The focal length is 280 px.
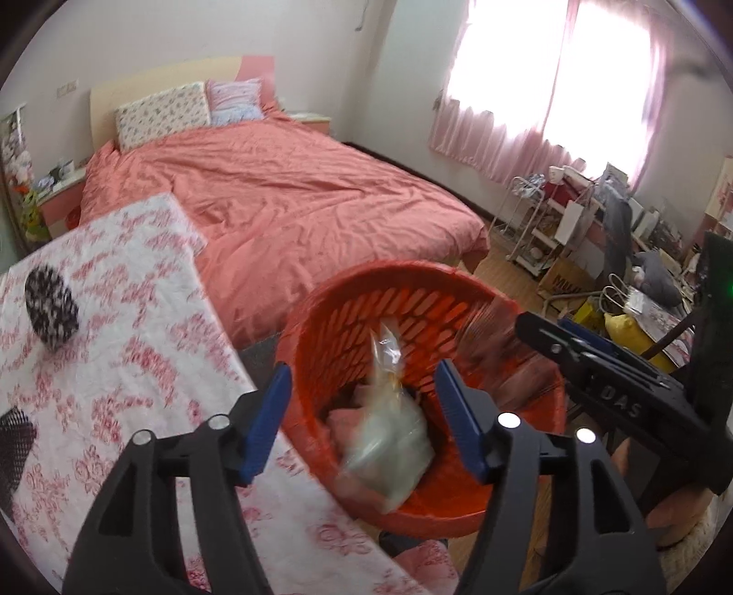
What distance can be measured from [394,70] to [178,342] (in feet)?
9.814

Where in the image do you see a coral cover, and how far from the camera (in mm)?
(284, 192), 909 mm

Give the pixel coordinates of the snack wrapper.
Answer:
(390, 440)

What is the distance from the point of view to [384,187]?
3.462 feet

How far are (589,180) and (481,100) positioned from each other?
1.093 metres

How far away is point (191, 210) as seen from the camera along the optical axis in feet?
2.423

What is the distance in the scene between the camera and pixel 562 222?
1352 millimetres

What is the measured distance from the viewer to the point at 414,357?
0.405 meters

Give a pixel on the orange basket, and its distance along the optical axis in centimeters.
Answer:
(316, 321), 25.2 centimeters

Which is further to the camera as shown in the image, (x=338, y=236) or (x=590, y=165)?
(x=590, y=165)

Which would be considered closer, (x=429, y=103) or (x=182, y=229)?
(x=182, y=229)

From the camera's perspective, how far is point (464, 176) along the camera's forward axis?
86.55 inches

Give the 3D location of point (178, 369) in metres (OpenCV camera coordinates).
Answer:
(-0.133, 0.050, 0.165)

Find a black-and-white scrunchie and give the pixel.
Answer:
[51, 311]

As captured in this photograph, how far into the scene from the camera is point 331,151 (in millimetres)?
1305

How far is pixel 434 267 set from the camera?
1.018 ft

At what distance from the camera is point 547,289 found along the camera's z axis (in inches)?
61.16

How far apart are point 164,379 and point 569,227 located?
1841mm

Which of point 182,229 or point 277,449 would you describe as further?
point 182,229

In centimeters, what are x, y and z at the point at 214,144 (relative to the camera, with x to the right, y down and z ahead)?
(-82.8, -85.0, 121.8)

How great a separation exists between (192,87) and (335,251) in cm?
178.5
